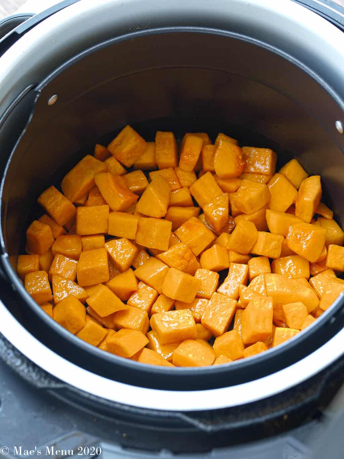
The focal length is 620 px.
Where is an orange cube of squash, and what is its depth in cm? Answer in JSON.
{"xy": [308, 198], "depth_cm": 41.2}
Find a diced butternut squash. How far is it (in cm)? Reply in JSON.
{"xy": [257, 320], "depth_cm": 37.8}
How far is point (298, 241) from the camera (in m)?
0.41
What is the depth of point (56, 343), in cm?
31.7
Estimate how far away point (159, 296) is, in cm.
40.8
